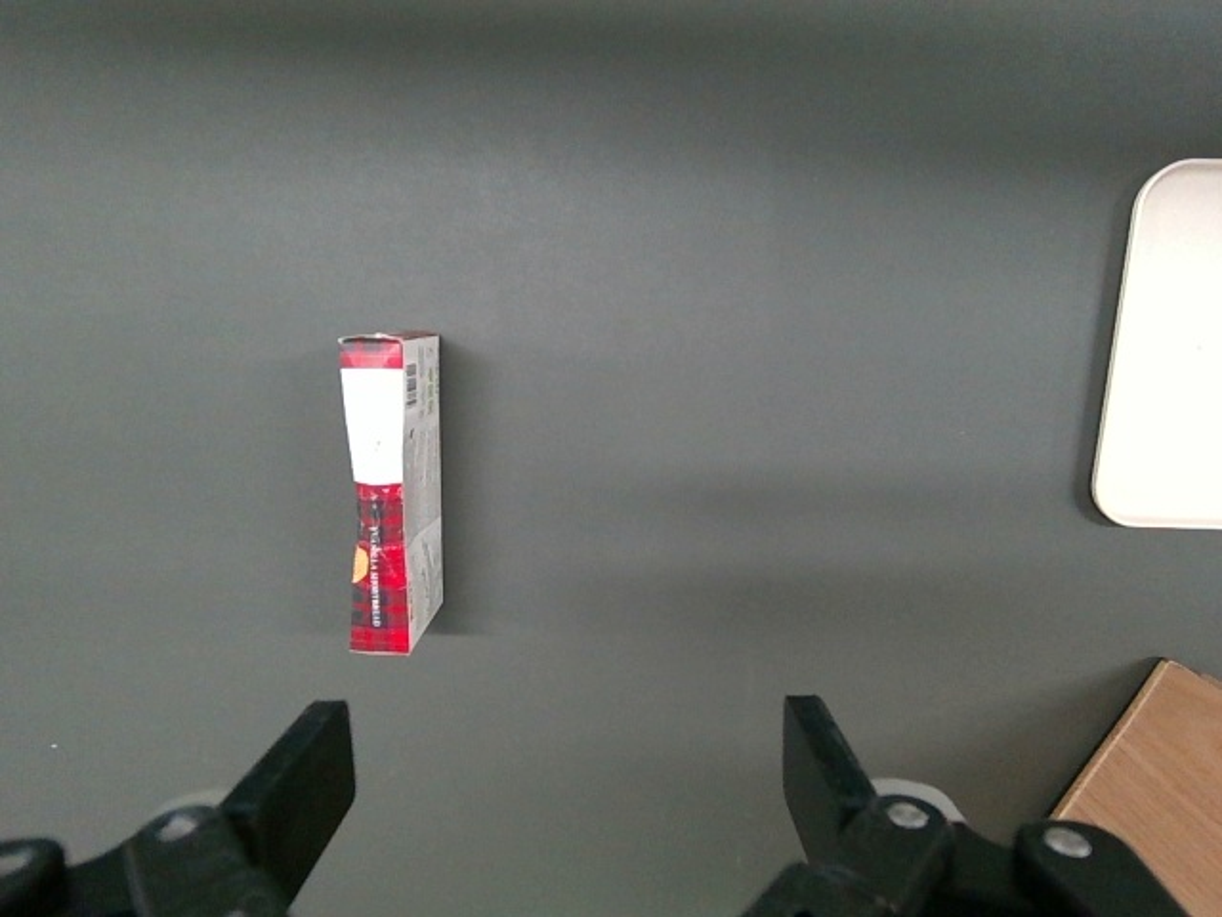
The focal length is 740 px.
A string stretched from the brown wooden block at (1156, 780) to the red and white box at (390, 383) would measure 59.8 centimetres.
